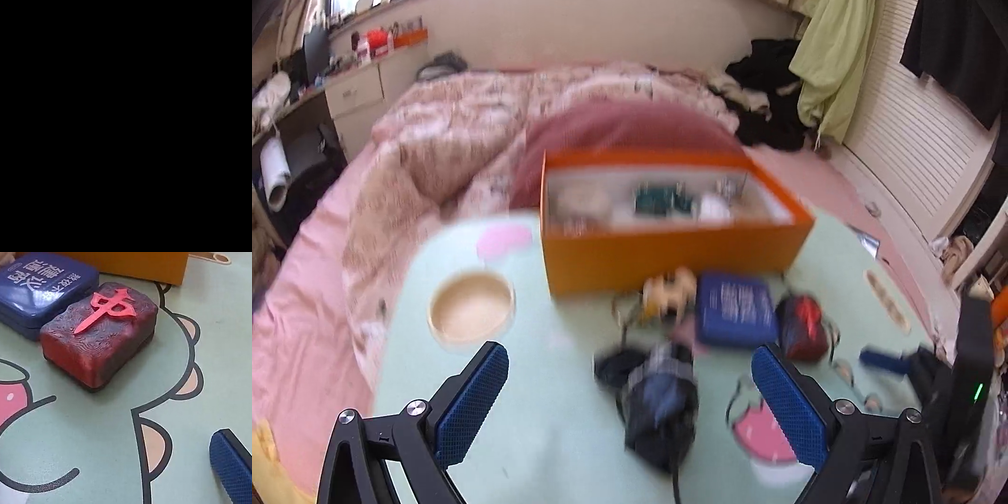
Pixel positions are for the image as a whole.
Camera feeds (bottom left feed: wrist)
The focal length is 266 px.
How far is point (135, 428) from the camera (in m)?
0.121
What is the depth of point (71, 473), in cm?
10.7
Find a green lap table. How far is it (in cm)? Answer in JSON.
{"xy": [250, 343], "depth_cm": 15.6}
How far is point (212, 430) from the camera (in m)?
0.119
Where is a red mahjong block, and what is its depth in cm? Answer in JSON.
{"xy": [99, 332], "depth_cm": 12.7}
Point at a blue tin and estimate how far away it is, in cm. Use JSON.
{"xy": [39, 292], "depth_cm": 15.4}
